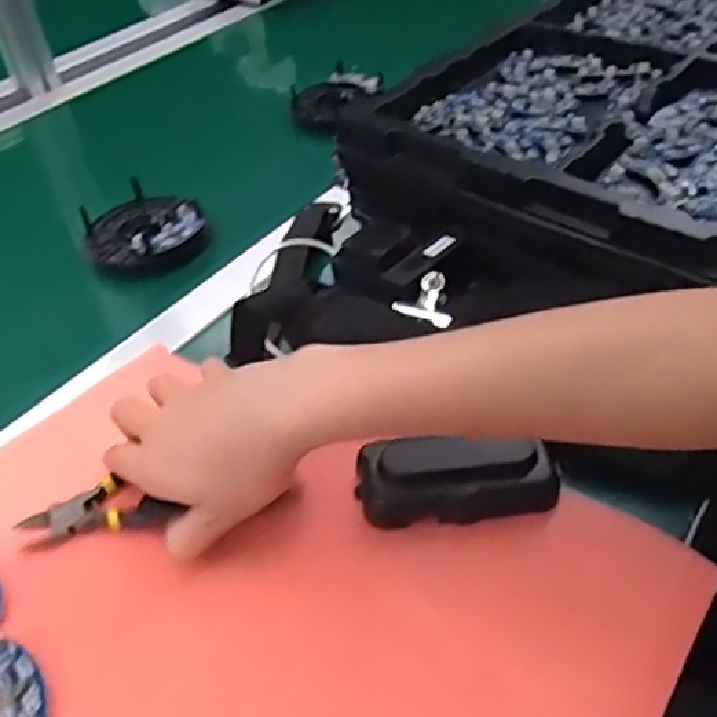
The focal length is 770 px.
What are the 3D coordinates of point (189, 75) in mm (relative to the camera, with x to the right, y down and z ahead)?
(-282, -473, 1270)

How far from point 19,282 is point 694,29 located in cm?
86.6

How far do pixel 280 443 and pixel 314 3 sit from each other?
0.95 metres

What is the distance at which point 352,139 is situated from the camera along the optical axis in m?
0.59

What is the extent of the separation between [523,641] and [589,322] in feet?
0.57

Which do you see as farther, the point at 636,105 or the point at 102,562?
the point at 636,105

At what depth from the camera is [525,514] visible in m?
0.41

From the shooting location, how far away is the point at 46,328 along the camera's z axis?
3.489 ft

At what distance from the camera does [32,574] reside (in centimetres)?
40.1

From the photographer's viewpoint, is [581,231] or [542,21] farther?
[542,21]

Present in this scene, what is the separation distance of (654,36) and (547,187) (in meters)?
0.33

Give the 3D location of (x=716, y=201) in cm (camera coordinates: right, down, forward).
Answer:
(23.5, -10.3, 49.8)

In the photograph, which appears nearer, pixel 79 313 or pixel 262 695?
pixel 262 695

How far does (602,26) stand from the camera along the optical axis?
743 millimetres

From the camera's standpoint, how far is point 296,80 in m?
1.21

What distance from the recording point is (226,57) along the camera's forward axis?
3.973 ft

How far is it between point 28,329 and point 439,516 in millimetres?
825

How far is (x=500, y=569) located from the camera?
39.6 centimetres

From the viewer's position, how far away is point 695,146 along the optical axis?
22.04 inches

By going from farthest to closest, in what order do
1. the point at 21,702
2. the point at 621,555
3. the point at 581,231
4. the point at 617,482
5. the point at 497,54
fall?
the point at 497,54, the point at 581,231, the point at 617,482, the point at 621,555, the point at 21,702

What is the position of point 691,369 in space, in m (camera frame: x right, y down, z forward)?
(0.129, 0.004, 0.295)

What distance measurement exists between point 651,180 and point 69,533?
43.3cm

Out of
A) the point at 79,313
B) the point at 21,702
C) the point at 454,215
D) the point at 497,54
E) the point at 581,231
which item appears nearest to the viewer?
the point at 21,702
